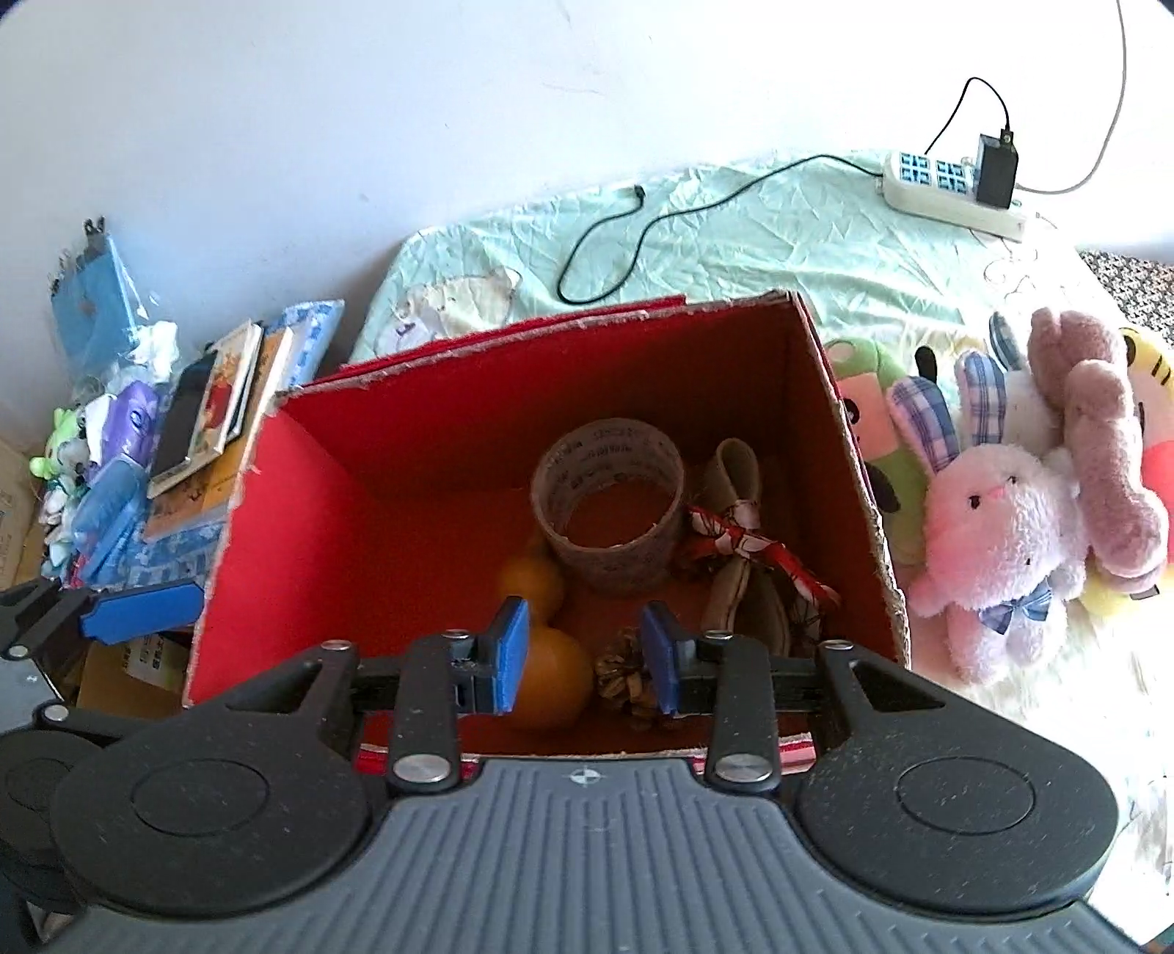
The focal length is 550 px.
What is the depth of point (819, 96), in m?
0.461
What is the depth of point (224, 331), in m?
0.715
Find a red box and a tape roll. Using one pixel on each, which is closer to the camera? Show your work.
Red box: pixel (381, 505), depth ≈ 37.7 cm
Tape roll: pixel (609, 452), depth ≈ 32.0 cm
Comparison: 32.0 < 37.7
Closer to the camera: tape roll
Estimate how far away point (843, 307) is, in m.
0.387
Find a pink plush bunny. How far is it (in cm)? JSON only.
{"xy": [1004, 525], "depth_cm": 17.5}
